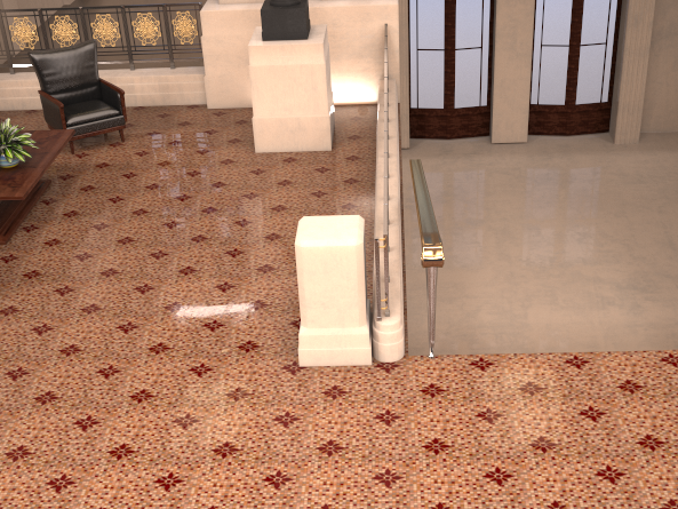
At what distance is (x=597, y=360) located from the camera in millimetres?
5977

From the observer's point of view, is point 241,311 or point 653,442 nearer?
point 653,442

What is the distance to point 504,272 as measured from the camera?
44.5 feet

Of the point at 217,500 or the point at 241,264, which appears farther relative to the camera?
the point at 241,264

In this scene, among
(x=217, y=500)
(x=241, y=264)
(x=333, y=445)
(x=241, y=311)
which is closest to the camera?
(x=217, y=500)

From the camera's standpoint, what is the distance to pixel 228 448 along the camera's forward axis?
17.6 feet

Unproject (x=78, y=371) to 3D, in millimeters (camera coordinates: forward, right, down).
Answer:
(6162, -1597, 715)

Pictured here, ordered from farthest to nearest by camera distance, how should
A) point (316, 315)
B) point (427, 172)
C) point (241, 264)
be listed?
point (427, 172), point (241, 264), point (316, 315)

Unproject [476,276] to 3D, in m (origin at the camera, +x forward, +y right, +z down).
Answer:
(13.53, 1.84, 0.30)

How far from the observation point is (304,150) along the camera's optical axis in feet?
30.9

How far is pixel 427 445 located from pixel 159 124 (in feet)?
19.5

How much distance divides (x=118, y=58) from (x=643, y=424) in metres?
14.4

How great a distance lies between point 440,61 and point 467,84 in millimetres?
615

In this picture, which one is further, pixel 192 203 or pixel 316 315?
pixel 192 203

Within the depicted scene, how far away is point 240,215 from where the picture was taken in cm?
818

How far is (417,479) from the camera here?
504 cm

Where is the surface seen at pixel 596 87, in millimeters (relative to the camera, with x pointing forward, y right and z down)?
(17769, 4429, -2837)

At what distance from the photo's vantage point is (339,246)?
18.9 feet

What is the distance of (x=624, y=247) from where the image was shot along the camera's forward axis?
46.2 ft

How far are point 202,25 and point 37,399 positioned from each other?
17.8ft

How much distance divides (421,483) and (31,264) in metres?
3.85

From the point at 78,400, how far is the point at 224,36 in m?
5.42

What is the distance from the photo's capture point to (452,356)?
6106mm
